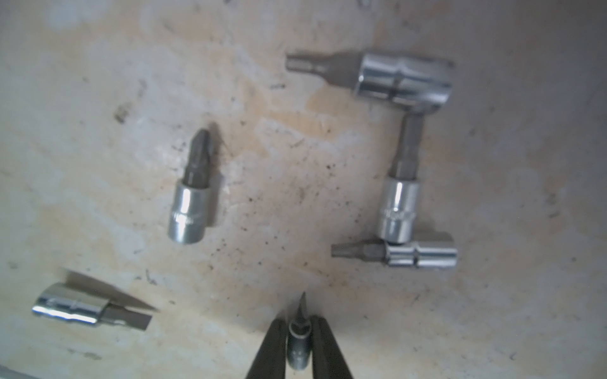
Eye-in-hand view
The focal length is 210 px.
Operator: 30 mm — is the table near (295, 183) closer than that to the camera? Yes or no?
Robot: no
Operator: Is the point at (151, 219) out past 200 mm from the camera? Yes or no?
Robot: no
